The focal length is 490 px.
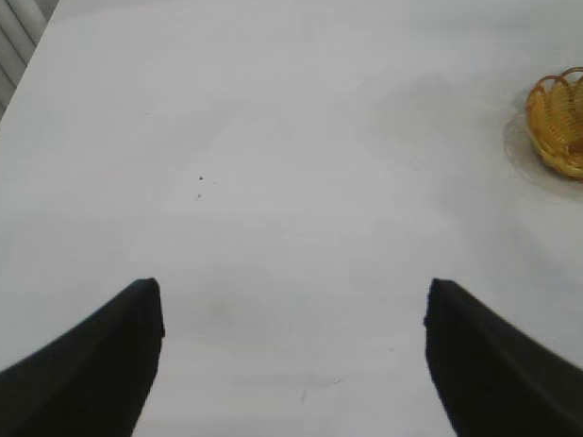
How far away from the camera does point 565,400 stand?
7.1 centimetres

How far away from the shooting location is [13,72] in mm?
711

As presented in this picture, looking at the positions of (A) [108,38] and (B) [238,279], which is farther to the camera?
(A) [108,38]

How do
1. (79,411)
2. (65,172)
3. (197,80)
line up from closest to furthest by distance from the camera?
(79,411) → (65,172) → (197,80)

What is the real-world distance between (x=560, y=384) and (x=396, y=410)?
0.276m

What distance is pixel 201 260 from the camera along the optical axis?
0.404 metres

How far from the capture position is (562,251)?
39.9 cm

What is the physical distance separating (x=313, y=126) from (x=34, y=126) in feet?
0.927

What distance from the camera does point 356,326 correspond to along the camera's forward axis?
0.366m

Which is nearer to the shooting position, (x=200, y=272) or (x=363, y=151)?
(x=200, y=272)

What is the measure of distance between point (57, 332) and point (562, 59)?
0.578 m

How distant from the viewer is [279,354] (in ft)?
1.167

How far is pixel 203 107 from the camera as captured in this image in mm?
512

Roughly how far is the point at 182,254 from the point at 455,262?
22.3cm

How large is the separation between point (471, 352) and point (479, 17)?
60.4cm

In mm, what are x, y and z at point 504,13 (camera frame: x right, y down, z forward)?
(265, -256, 603)

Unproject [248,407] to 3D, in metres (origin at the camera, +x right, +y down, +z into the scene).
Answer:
(-0.029, 0.128, 0.336)

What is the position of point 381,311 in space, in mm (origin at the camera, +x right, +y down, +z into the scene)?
(68, 71, 372)

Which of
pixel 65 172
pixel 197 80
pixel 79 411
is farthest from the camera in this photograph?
pixel 197 80

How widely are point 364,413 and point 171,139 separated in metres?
0.311

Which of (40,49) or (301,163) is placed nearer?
(301,163)

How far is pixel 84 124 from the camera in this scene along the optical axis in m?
0.497

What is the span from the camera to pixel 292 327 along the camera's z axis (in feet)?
1.203
